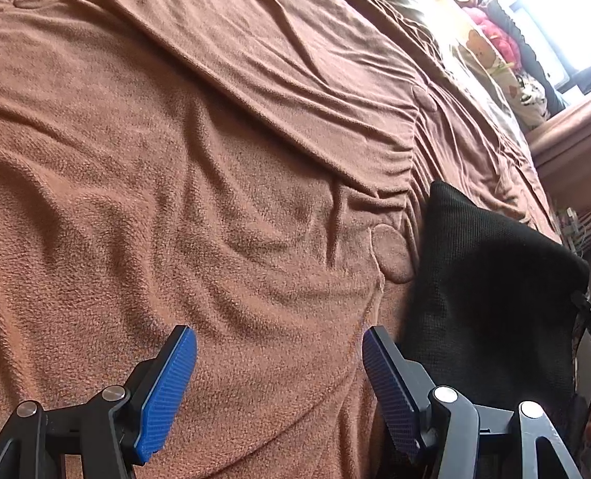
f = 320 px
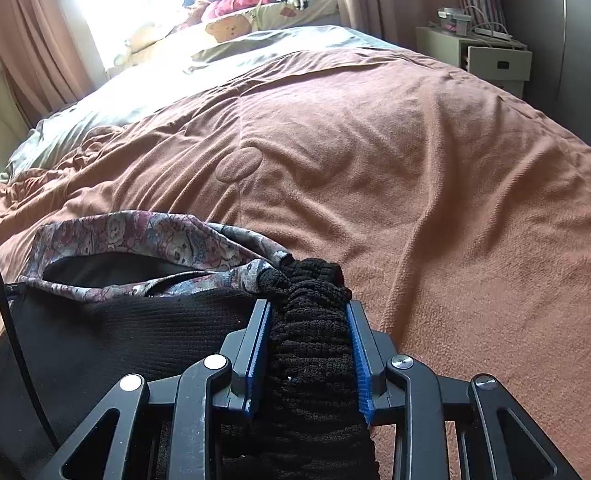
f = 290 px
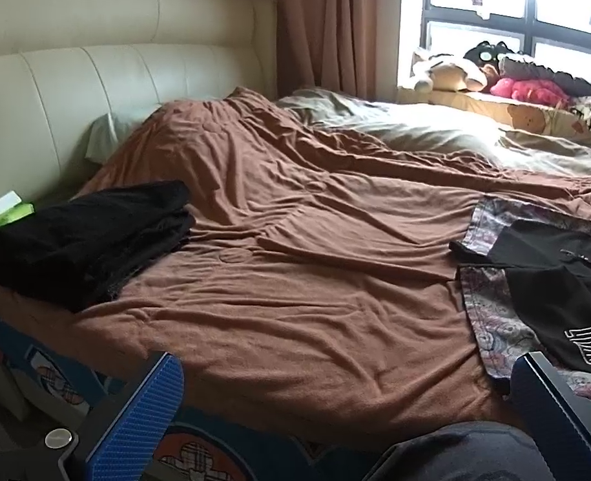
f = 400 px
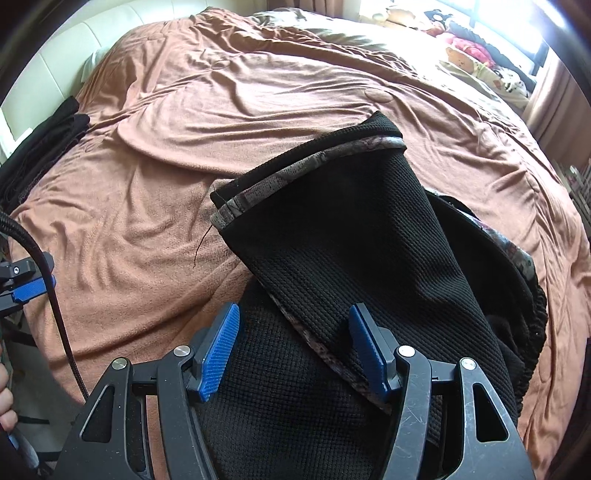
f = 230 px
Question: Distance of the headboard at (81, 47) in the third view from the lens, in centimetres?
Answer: I'd estimate 88.8cm.

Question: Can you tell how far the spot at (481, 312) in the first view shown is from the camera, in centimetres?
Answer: 22.4cm, roughly.

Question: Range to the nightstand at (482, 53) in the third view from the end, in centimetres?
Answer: It's 81.1cm away.

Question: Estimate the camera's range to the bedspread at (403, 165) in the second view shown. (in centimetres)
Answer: I'd say 26.3cm.

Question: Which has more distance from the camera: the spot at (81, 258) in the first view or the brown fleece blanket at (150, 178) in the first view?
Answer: The farther one is the brown fleece blanket at (150, 178) in the first view.

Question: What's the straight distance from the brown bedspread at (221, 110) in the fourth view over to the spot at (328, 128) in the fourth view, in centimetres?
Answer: I get 15.0cm.

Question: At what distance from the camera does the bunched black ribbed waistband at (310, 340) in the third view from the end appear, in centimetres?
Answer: Looks like 10.9cm.

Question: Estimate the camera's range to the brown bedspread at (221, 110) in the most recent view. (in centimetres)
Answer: I'd say 27.4cm.

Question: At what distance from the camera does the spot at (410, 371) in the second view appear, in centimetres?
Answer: 7.4cm.

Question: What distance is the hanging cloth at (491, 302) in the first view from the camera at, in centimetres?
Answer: I'd say 22.8cm.

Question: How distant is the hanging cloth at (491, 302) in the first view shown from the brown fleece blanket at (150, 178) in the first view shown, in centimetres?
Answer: Roughly 26.8cm.

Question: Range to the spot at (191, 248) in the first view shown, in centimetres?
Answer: Around 15.2cm.

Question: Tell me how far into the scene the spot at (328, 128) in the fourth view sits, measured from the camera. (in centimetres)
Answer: Looks like 25.7cm.

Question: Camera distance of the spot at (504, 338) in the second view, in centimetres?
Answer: Roughly 15.0cm from the viewpoint.

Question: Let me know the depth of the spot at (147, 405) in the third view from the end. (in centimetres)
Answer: Maybe 6.5cm.

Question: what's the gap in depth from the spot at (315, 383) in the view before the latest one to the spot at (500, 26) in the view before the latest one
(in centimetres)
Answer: 179.8cm more distance.

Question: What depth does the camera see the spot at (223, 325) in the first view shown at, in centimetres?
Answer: Depth: 14.6cm.

